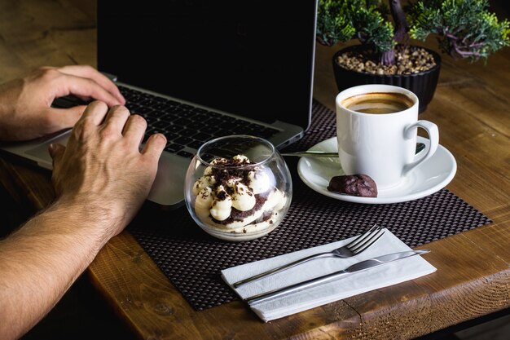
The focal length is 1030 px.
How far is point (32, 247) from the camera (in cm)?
94.5
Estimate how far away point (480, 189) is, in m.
1.05
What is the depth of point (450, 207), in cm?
101.4
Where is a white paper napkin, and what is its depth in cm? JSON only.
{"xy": [324, 268], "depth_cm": 92.0}
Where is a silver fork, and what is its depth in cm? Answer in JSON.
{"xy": [338, 252], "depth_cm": 94.0}
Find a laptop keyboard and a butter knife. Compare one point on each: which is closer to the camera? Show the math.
Laptop keyboard: pixel (186, 121), depth ≈ 119.8 cm
Butter knife: pixel (333, 275), depth ≈ 90.1 cm
Depths: 90.1 < 119.8
Closer: butter knife
